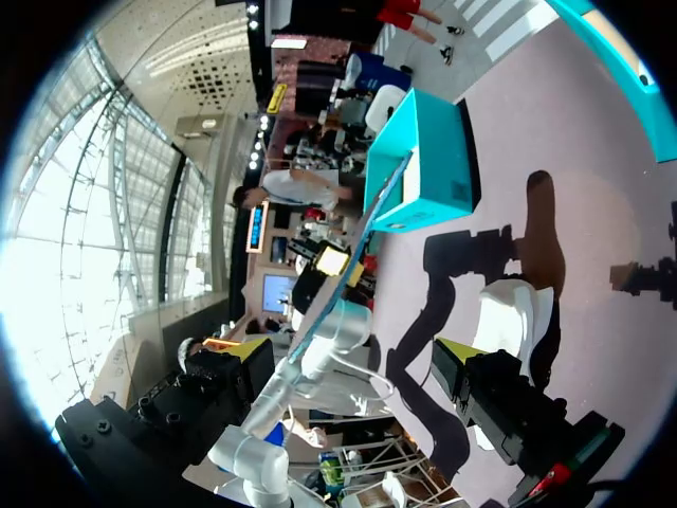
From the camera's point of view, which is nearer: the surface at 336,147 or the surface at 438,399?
surface at 438,399
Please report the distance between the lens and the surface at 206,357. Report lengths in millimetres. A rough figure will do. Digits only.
69
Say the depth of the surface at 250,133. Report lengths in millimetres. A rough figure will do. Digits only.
5372
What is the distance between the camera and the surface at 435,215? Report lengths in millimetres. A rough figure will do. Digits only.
479
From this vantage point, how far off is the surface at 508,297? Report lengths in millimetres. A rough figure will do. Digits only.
222
